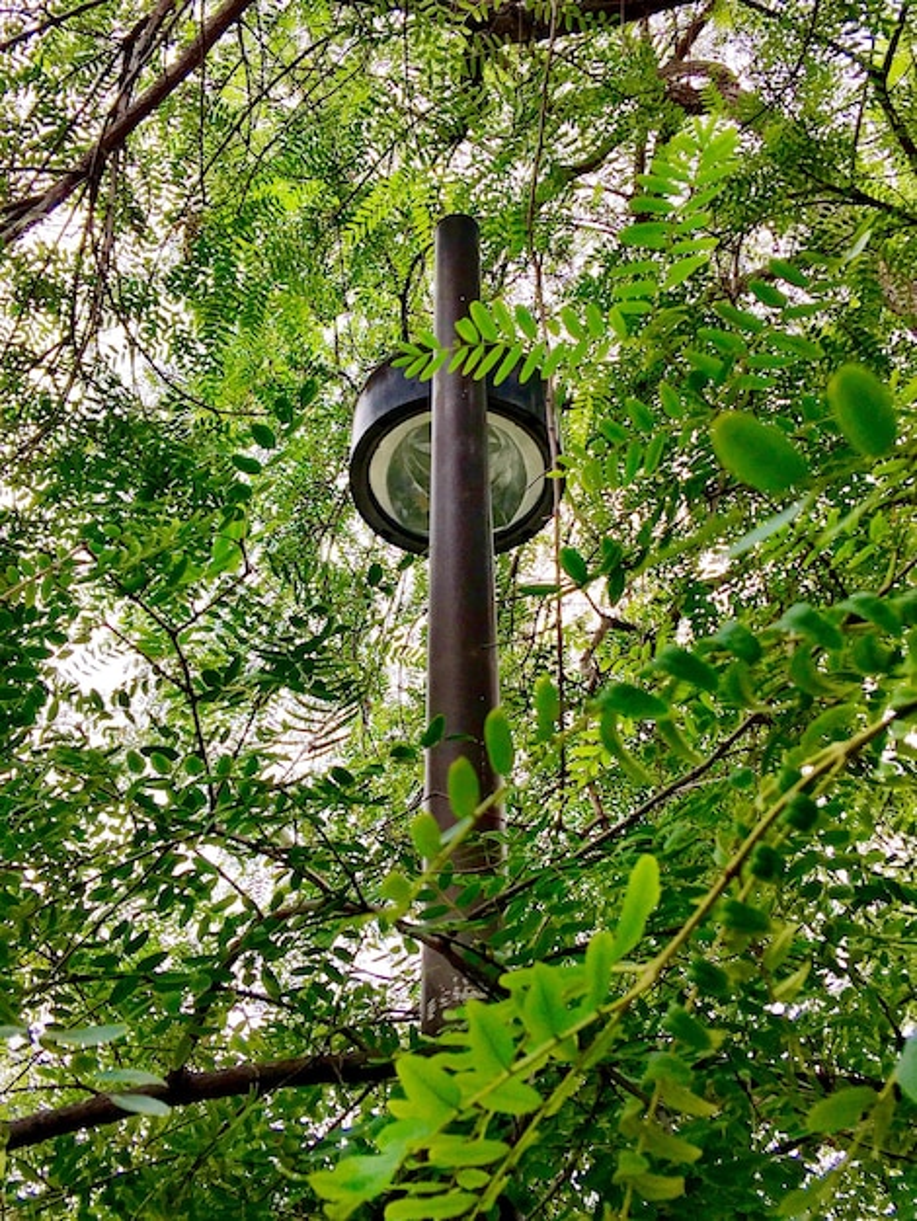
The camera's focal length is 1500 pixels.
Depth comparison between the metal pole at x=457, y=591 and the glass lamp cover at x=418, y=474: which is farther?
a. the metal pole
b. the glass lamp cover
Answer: b
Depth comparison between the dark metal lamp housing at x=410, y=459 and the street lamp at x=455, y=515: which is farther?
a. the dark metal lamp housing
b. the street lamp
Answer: a
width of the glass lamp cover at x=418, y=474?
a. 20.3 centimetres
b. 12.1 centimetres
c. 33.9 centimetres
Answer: c
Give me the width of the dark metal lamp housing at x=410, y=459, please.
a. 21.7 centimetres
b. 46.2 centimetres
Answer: b
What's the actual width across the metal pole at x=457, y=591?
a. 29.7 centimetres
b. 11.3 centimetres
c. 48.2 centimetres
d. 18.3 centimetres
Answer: b
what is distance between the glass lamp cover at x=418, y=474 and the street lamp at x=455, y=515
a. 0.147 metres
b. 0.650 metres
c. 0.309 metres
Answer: b
